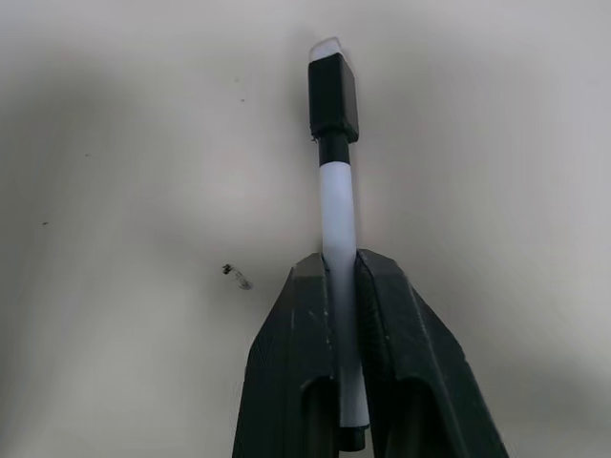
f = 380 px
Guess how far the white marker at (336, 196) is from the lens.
99 mm.
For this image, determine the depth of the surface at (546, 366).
96 mm.
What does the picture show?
The picture shows a black gripper holding a white and black marker over a pale surface.
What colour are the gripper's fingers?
The gripper's fingers are black.
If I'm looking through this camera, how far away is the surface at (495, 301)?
101 mm.
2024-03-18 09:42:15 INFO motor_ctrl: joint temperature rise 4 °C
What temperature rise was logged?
4 °C
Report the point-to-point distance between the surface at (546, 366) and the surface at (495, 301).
20 mm.
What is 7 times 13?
7 times 13 is 91.
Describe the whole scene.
A black two-fingered gripper is closed around a slim white marker with a black cap and a black end. Behind it is a plain, pale surface with a small dark smudge and a few specks. Soft shadows fall across the surface.
